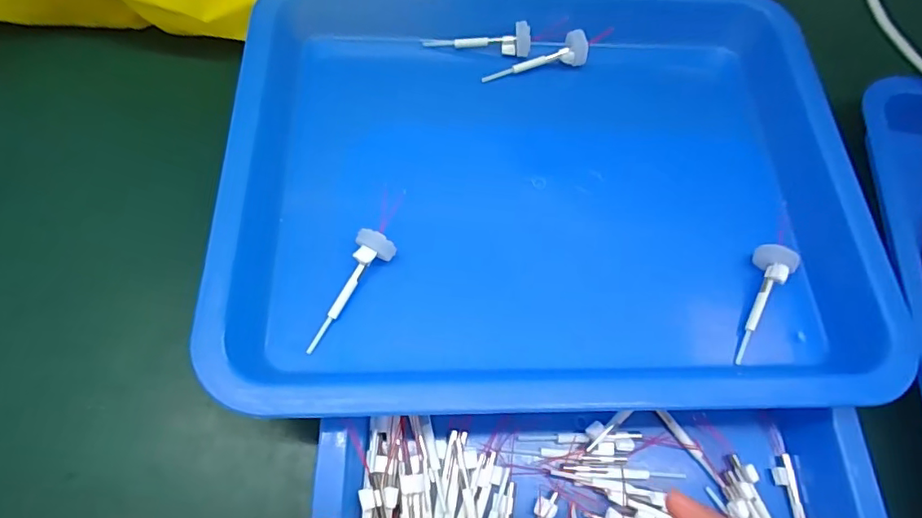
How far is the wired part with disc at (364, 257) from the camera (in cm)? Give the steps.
Opposite edges: (366, 228), (310, 354)
Physical size ~ 6.9 cm
Size in the image = sqrt((366 - 310)**2 + (354 - 228)**2) = 138 px
Focal length ~ 530 px
Depth = focal length * physical size / size in the image = 530 * 6.9 / 138 = 26.5 cm
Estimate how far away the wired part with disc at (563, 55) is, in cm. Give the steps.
Opposite edges: (482, 82), (582, 30)
Physical size ~ 7.1 cm
Size in the image = sqrt((582 - 482)**2 + (82 - 30)**2) = 113 px
Depth = focal length * physical size / size in the image = 530 * 7.1 / 113 = 33.3 cm
